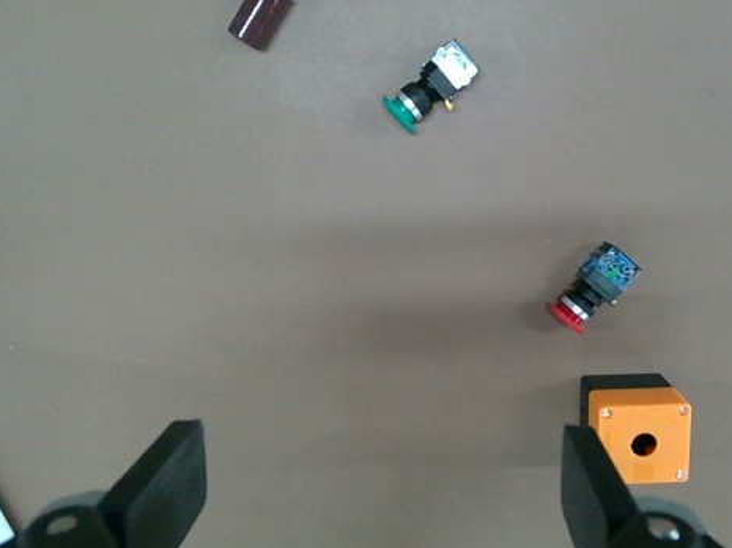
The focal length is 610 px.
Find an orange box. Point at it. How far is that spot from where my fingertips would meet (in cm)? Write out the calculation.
Where the fingertips would meet: at (388, 438), depth ≈ 16.4 cm
Orange box: at (641, 427), depth ≈ 50.1 cm
Ahead = object depth - fingertip depth = 50.1 - 16.4 = 33.7 cm
Right of the fingertips ≈ 18.6 cm
Down from the fingertips ≈ 11.5 cm
Straight-line distance = sqrt(ahead^2 + right^2 + down^2) = sqrt(33.7^2 + 18.6^2 + 11.5^2) = 40.2 cm
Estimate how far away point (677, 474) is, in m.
0.508
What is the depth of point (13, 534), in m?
0.574
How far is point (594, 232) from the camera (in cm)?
53.8
